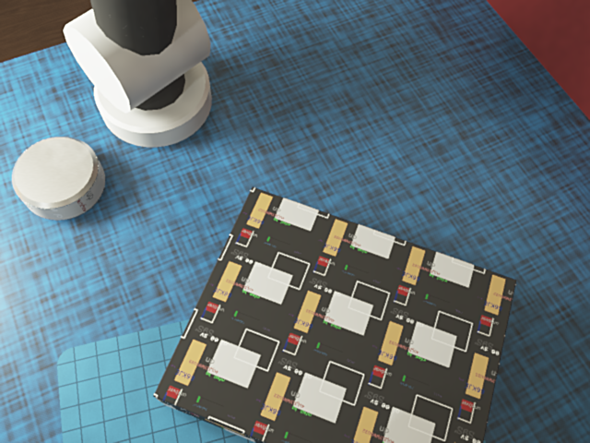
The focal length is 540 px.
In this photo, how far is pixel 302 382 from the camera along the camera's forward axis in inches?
17.56

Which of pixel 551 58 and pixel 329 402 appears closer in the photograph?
pixel 329 402

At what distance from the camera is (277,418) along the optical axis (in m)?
0.433

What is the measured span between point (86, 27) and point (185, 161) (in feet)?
0.554

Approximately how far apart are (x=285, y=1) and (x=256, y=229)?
36.2cm

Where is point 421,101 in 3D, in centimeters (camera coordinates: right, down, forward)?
(15.2, -14.4, 65.0)

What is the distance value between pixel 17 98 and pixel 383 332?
48.9 cm

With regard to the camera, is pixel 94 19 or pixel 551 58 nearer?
pixel 94 19

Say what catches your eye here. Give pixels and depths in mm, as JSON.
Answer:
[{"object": "can", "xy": [59, 178], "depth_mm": 545}, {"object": "box", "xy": [338, 335], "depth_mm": 464}]

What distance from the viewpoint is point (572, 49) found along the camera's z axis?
0.632m

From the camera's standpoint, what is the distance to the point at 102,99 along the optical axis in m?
0.589

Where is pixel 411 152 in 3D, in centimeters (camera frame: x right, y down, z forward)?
(13.3, -7.8, 61.8)

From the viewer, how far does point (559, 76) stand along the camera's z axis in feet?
2.181

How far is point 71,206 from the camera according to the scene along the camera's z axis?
54.2 cm

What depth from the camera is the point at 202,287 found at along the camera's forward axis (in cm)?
53.9

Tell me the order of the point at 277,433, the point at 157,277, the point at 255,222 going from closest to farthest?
1. the point at 277,433
2. the point at 255,222
3. the point at 157,277

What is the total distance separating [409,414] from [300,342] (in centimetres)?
10.5

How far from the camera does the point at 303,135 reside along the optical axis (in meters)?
0.622
